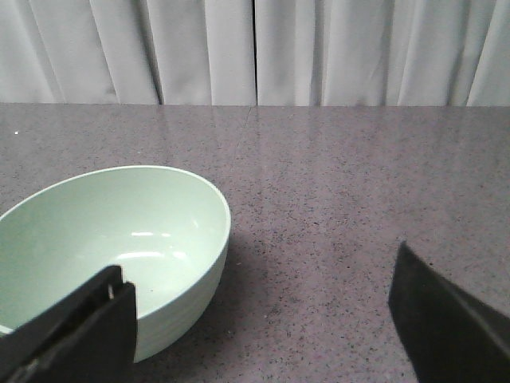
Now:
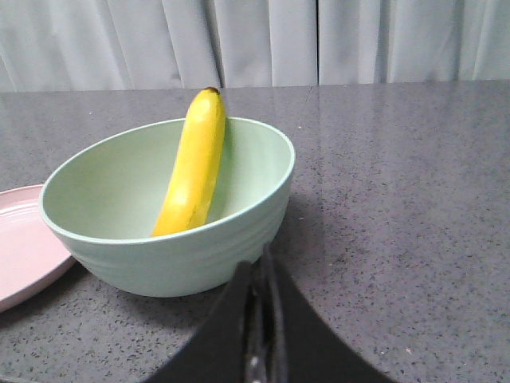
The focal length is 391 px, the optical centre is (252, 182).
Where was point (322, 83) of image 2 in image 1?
[260, 103]
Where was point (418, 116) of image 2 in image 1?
[348, 146]
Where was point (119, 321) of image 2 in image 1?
out of view
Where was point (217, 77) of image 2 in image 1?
[155, 93]
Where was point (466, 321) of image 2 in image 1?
[383, 373]
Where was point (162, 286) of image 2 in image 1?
hidden
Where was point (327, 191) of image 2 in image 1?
[263, 232]
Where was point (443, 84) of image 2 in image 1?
[372, 109]
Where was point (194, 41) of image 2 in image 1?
[130, 57]
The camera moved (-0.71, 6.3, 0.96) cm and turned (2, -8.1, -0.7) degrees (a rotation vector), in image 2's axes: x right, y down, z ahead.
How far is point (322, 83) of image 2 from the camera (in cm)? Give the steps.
Match in image 1: (260, 103)
Lens distortion: small
With the camera's turn undone = (260, 103) rotated by (-2, 8.1, 0.7) degrees = (316, 117)
Parallax in y = 117 - 83 = 34 px
Pixels from centre = 117 - 182 = -65 px
Depth = (focal length * move down - pixels from centre * move ahead) / parallax = (391 * 6.3 - (-65) * 0.96) / 34 = (2463.3 - (-62.4)) / 34 = 2525.7 / 34 = 74.3 cm
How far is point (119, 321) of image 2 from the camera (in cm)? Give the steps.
Match in image 1: out of view, so can't triangulate
Depth by eye: about 30.7 cm
